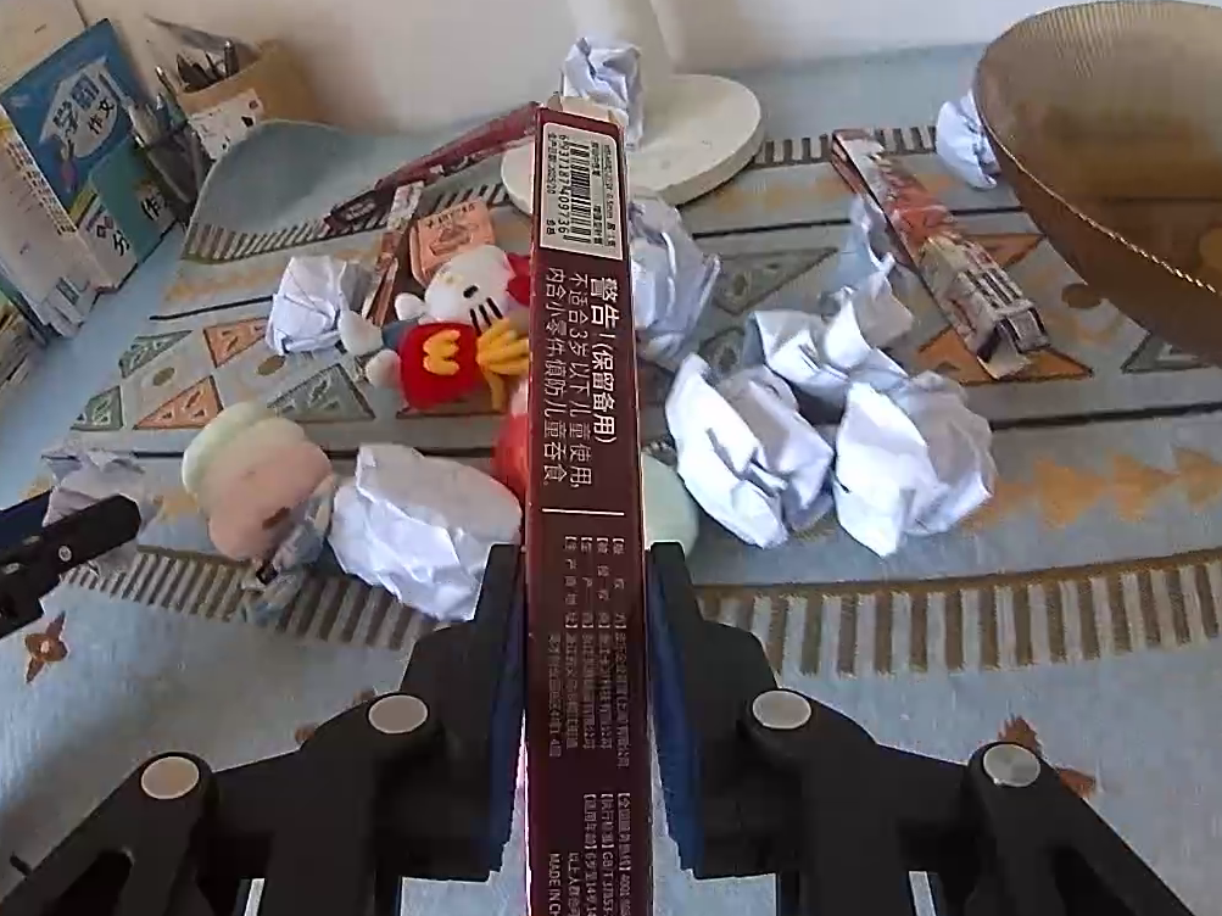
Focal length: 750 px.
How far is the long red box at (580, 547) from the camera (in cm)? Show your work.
Real size: about 1.9 cm
Opposite edges: (526, 548), (643, 546)
Apparent size = sqrt((643 - 526)^2 + (548 - 546)^2) = 117 px
Depth = focal length * real size / apparent size = 750 * 1.9 / 117 = 12.2 cm
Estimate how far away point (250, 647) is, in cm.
25.9
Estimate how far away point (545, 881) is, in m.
0.093
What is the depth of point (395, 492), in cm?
22.1
